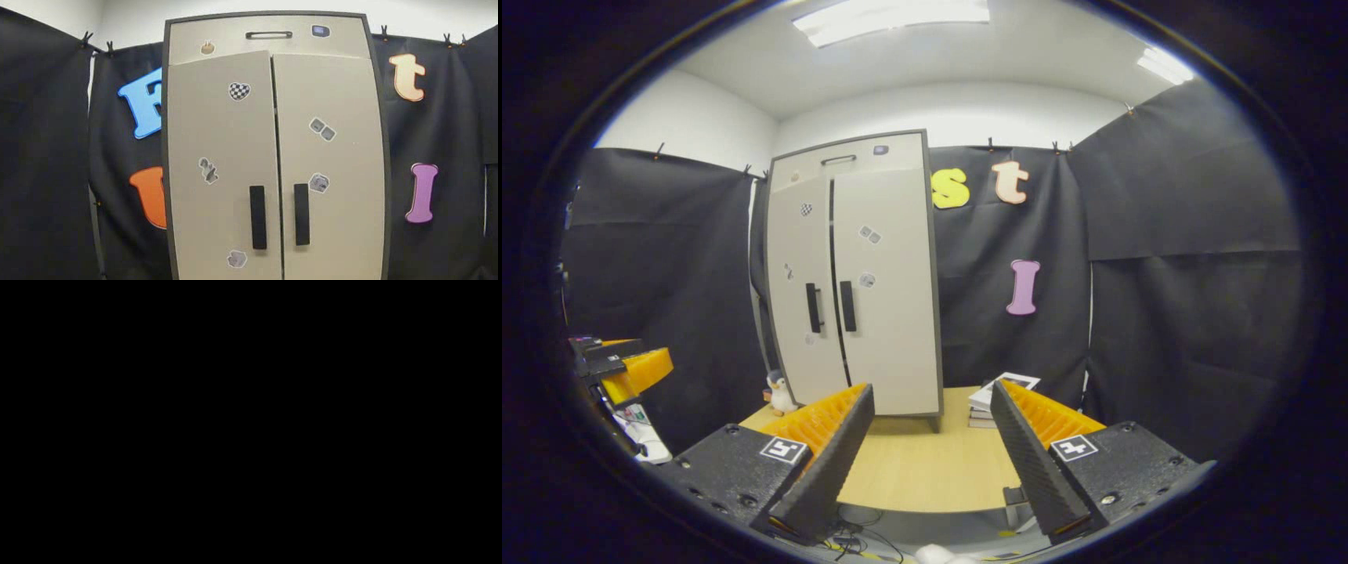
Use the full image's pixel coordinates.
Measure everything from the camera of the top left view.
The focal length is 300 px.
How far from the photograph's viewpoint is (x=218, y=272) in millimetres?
540

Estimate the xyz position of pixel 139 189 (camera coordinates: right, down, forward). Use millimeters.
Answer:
(-475, 229, 1198)

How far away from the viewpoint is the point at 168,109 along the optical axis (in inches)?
24.99

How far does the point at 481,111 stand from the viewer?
3.542 feet

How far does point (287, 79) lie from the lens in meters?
0.574

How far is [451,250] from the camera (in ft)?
3.264

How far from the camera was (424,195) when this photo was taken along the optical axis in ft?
3.488

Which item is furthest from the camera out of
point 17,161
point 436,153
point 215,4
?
point 215,4

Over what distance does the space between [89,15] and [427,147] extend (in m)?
2.087

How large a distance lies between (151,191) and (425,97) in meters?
1.302

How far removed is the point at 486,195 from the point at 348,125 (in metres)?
1.026

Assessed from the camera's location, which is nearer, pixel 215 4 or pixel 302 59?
pixel 302 59

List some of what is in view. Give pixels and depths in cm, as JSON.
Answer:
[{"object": "cabinet", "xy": [274, 189], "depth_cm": 53.2}]

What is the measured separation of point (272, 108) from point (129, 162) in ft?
2.894

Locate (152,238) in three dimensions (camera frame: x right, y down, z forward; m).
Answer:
(-0.423, 0.473, 1.172)

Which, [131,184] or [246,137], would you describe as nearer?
[246,137]

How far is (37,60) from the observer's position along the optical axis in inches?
34.08

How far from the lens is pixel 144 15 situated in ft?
5.495
